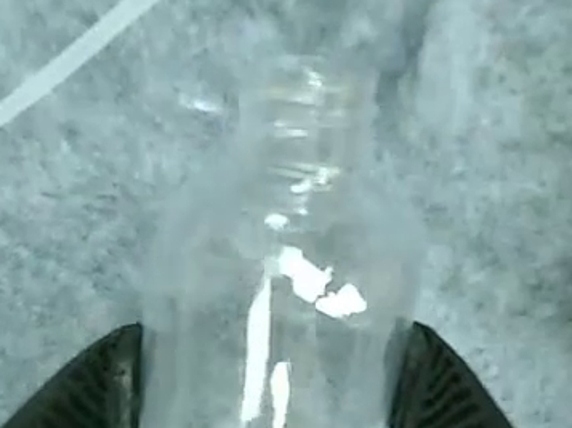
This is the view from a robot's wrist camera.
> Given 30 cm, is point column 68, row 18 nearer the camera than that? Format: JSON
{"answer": true}
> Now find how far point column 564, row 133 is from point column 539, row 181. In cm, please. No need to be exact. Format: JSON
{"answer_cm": 1}
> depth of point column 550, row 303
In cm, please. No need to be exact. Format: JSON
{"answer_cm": 13}
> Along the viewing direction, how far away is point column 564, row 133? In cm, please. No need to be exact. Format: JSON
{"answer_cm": 12}
